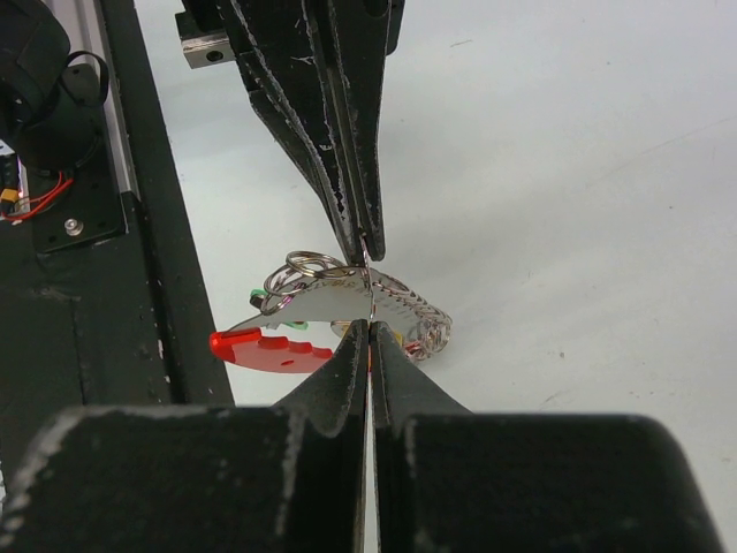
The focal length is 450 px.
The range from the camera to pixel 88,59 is 45.0cm.
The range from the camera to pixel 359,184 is 14.5cm.
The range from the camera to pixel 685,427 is 33.8cm.
